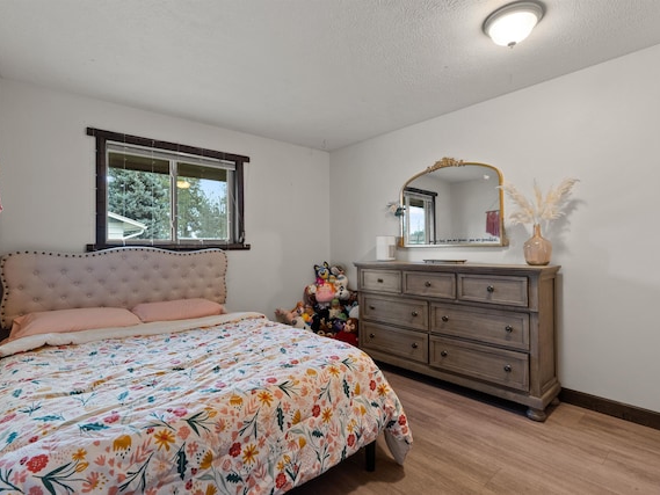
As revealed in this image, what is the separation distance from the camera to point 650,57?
2.26 metres

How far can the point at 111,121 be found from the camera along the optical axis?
118 inches

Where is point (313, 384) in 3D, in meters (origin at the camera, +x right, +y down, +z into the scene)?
(-0.07, 0.62, 1.56)

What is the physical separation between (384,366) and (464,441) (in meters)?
1.37

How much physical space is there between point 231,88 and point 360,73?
1.04 metres

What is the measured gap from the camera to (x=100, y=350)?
2.03 metres

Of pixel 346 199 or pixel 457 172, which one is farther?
pixel 346 199

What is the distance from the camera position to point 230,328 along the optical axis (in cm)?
257

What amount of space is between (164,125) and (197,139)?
33 cm

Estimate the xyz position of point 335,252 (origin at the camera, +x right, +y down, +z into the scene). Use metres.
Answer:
(0.07, 0.06, 4.47)

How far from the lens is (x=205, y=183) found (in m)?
3.63

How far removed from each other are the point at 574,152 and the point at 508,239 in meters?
0.80

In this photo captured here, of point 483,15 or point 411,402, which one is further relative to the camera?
point 411,402

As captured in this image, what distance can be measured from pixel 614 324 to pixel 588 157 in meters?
1.21

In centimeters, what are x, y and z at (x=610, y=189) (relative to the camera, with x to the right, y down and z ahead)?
(198, -41, 241)

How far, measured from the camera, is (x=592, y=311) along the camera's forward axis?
8.20 feet

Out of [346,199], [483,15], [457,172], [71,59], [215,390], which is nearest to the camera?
[215,390]

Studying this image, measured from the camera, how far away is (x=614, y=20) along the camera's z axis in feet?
6.43

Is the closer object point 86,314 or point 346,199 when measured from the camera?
point 86,314

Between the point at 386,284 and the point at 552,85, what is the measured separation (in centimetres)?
210

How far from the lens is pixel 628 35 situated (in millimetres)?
2115

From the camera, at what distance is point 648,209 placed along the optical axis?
2.26m

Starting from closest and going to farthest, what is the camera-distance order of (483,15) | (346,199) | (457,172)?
(483,15)
(457,172)
(346,199)
